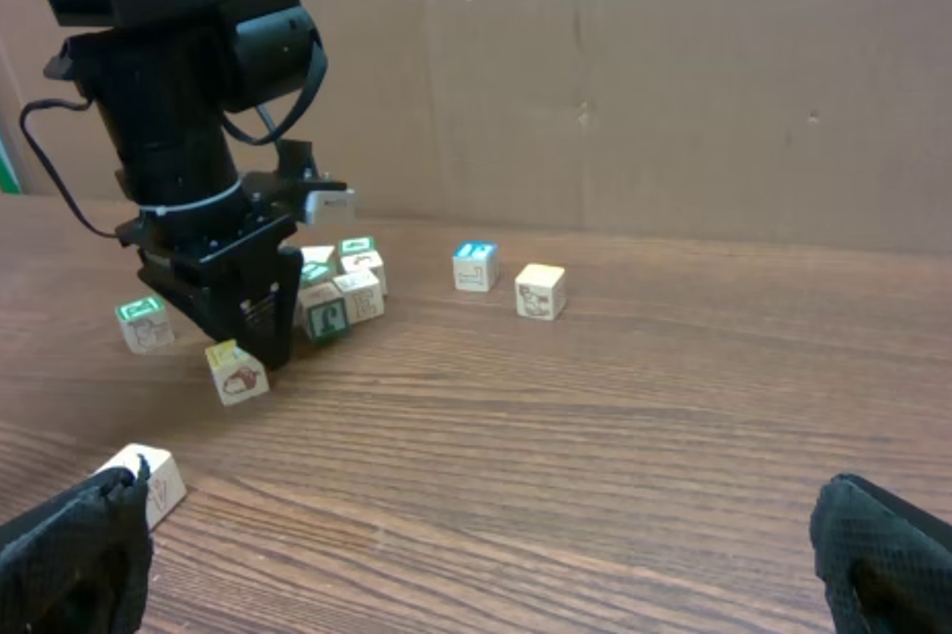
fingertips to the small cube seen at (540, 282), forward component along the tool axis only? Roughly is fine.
It's 37 cm.
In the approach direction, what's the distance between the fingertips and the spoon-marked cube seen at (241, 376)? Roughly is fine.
29 cm more.
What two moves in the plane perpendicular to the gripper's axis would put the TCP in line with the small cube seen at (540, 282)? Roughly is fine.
Shift 3 cm to the right and 15 cm down.
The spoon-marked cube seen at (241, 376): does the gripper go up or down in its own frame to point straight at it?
Move down.
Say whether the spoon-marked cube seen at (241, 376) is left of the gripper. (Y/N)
Y.
